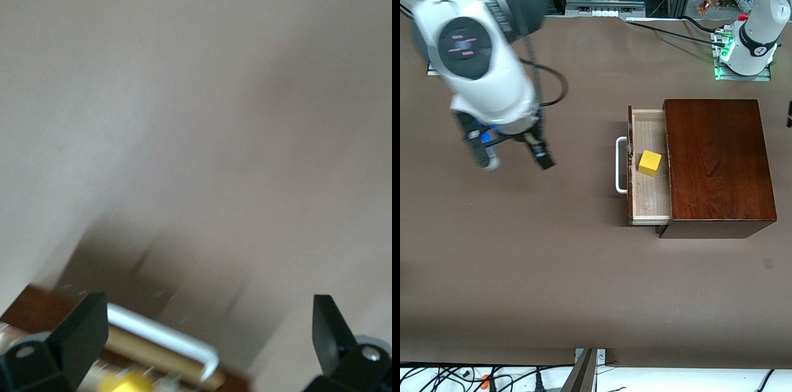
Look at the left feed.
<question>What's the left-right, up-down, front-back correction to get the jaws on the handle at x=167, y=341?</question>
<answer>72mm to the left, 170mm down, 242mm forward.</answer>
